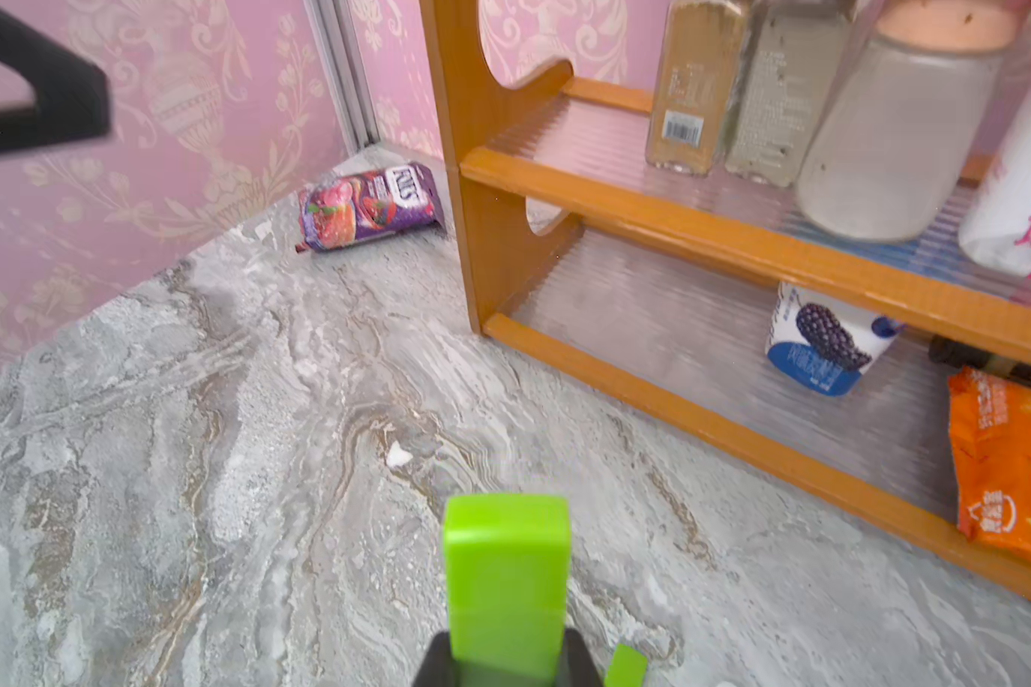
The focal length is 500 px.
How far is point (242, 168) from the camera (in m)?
0.646
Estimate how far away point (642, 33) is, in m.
0.432
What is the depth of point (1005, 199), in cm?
21.4
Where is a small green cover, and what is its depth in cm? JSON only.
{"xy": [508, 533], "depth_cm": 7.3}
